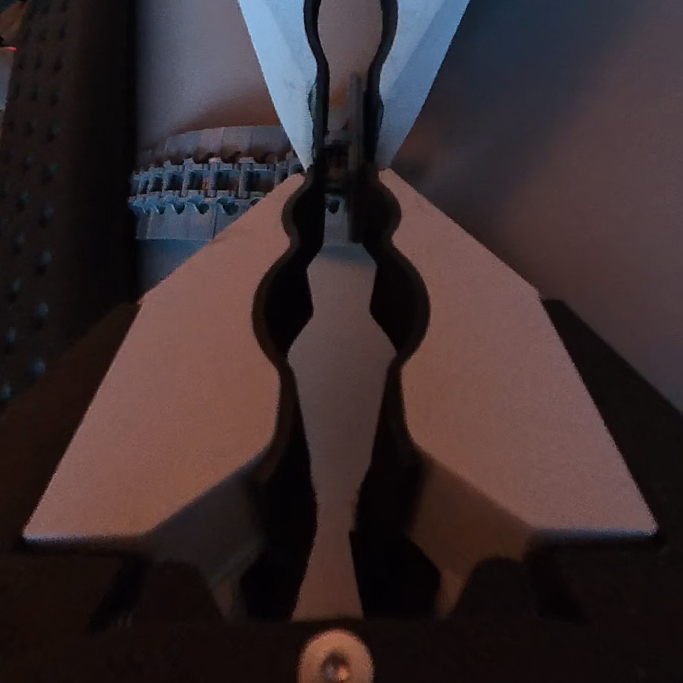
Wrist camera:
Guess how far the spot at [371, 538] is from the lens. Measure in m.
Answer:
As far as I can tell, the spot at [371, 538] is 0.157 m from the camera.
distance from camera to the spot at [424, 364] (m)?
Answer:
From where the picture was taken, the spot at [424, 364] is about 0.086 m away.
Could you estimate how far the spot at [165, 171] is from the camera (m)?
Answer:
The spot at [165, 171] has a depth from the camera of 0.217 m.
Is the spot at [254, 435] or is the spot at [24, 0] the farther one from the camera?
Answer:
Of the spot at [254, 435] and the spot at [24, 0], the one sitting further away is the spot at [24, 0].
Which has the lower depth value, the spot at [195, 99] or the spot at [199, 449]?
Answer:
Of the spot at [195, 99] and the spot at [199, 449], the shallower in depth is the spot at [199, 449].
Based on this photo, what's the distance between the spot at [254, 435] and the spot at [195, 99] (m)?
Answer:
distance from the spot at [254, 435] to the spot at [195, 99] is roughly 0.209 m
